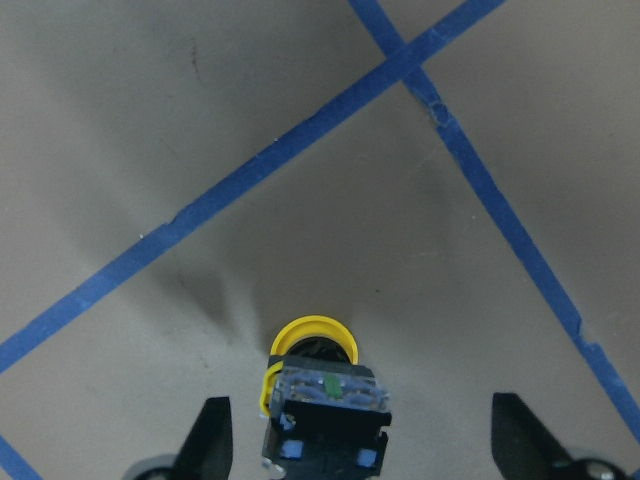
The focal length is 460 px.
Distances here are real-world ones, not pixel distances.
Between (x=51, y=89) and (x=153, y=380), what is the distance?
12.7 centimetres

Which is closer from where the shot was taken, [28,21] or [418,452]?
[28,21]

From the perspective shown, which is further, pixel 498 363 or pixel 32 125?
pixel 498 363

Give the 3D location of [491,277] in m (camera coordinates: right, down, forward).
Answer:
(0.077, 0.016, 0.211)

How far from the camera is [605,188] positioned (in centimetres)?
21.0

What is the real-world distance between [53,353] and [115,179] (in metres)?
0.080

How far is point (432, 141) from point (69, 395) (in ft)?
0.630

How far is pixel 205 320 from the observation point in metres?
0.202

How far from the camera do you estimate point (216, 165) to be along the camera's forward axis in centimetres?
19.3

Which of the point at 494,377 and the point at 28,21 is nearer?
the point at 28,21

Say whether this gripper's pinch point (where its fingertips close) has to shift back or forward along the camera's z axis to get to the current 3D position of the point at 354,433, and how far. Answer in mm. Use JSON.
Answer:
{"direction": "back", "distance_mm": 24}

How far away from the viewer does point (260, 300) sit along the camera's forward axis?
203mm

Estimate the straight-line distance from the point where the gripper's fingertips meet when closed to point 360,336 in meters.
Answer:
0.051

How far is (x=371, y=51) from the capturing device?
19.3 centimetres

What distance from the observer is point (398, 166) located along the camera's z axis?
200mm

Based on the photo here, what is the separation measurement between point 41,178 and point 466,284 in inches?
7.33

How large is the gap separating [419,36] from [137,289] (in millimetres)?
160

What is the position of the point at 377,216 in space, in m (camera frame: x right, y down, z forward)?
(0.024, -0.011, 0.202)

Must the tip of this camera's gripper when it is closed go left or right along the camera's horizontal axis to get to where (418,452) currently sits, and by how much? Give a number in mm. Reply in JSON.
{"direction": "right", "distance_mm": 33}

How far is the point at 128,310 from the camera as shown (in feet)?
0.650

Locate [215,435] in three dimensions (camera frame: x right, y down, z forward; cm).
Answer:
(-2.9, 5.2, 12.5)

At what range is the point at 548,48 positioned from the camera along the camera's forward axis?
199 millimetres

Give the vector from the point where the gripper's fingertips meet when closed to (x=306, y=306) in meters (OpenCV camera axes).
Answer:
(-0.020, -0.029, 0.045)

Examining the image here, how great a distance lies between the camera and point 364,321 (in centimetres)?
20.9

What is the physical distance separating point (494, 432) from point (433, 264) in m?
0.080
